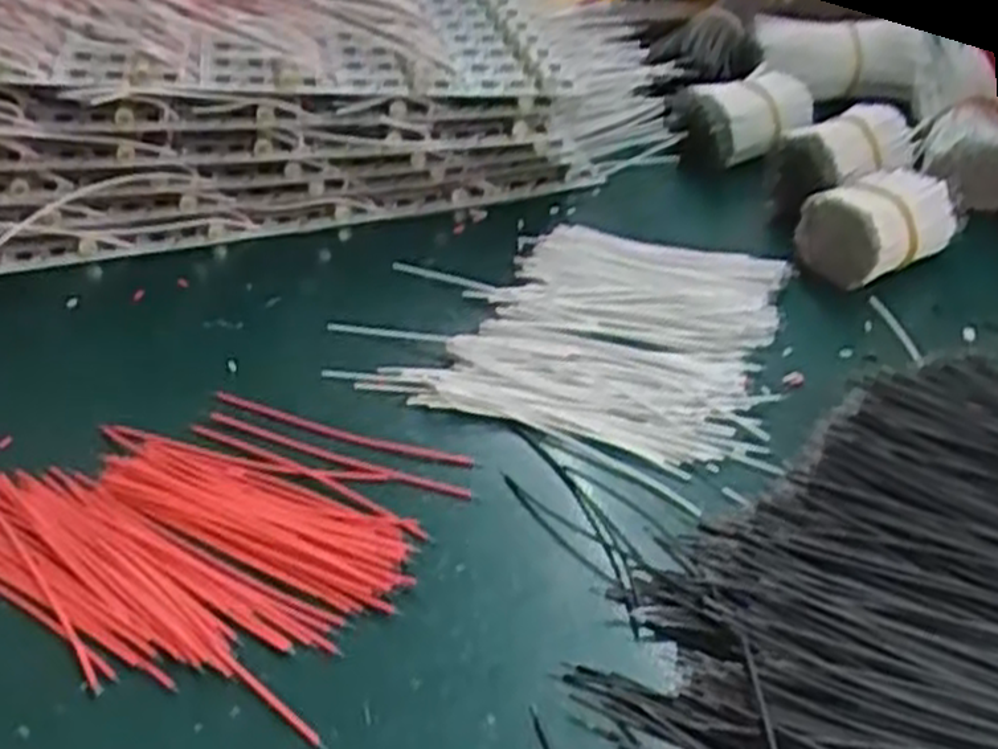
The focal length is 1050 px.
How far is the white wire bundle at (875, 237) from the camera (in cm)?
36.4
